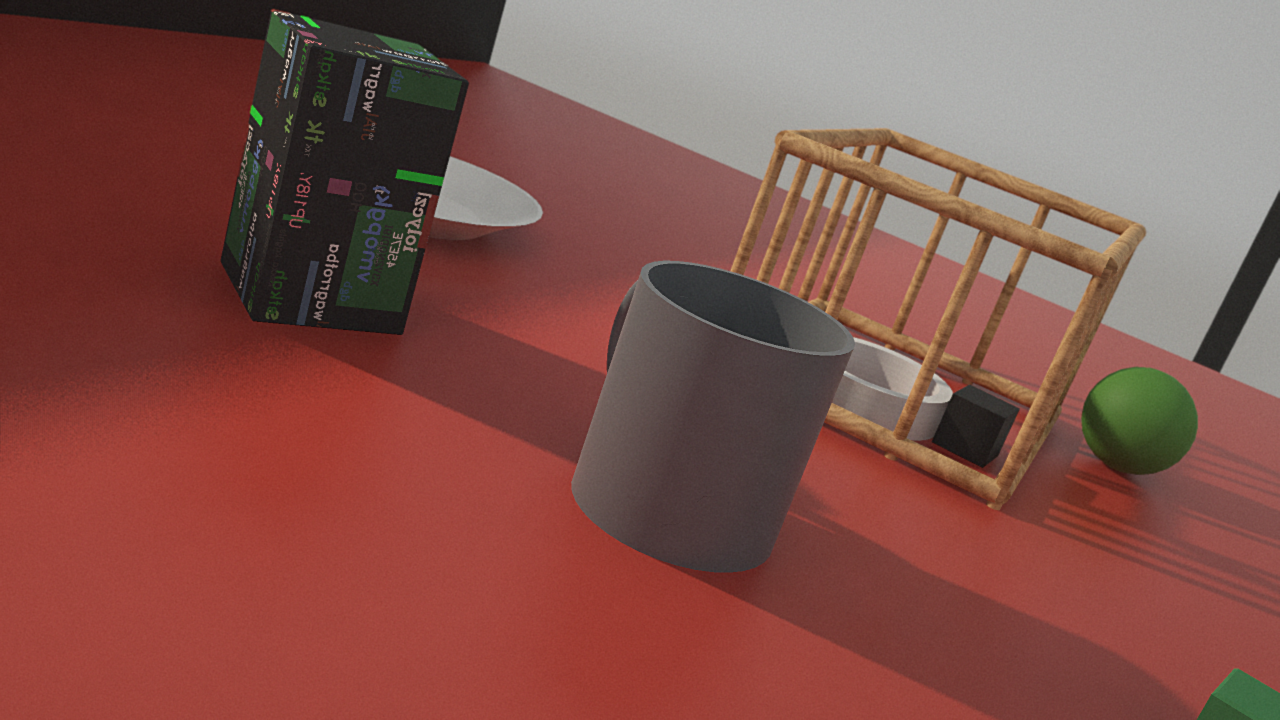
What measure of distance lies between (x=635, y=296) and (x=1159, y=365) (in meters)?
0.77

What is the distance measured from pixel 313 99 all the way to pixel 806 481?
0.935 feet

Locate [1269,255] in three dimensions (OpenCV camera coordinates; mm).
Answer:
(1398, -232, 2652)

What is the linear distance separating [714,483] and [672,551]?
0.107 feet

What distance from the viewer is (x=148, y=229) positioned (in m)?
0.61

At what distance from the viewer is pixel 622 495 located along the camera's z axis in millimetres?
458

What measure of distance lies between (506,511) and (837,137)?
352 millimetres

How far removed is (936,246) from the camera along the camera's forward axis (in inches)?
32.02

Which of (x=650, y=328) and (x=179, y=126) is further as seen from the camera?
(x=179, y=126)

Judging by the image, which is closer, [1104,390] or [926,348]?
[1104,390]

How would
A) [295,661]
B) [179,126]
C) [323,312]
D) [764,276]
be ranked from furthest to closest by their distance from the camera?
[179,126], [764,276], [323,312], [295,661]

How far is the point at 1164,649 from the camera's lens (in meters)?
0.53

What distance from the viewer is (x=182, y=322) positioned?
20.48 inches

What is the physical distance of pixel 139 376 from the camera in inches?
18.24

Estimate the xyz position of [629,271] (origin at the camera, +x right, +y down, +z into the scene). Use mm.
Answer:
(-7, -60, 815)

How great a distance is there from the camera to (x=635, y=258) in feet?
2.79

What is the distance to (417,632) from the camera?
368mm
